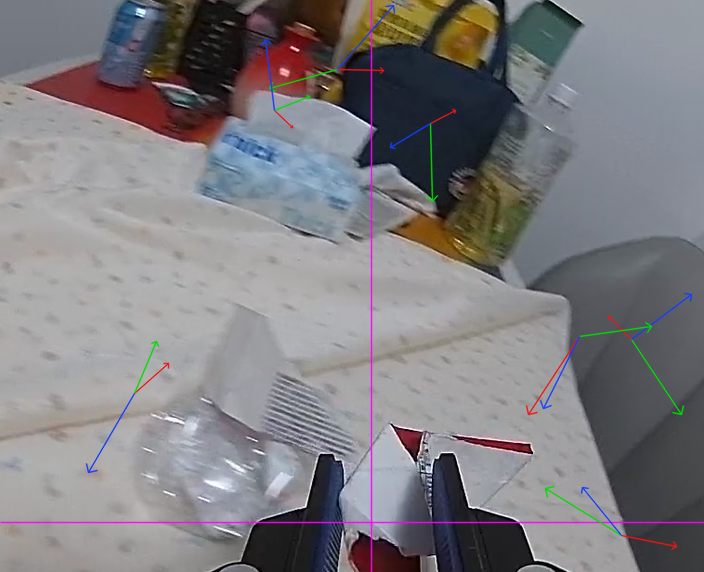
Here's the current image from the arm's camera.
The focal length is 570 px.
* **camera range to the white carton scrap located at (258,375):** 9.6 in.
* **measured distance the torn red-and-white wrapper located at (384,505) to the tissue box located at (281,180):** 15.2 in.
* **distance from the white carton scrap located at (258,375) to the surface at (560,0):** 37.2 in.
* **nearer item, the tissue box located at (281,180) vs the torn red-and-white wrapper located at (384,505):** The torn red-and-white wrapper.
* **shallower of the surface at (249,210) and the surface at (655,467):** The surface at (249,210).
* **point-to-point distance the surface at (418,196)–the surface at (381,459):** 23.5 in.
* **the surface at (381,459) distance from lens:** 5.2 in.
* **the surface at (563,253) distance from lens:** 44.2 in.
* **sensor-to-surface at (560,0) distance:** 35.0 in.
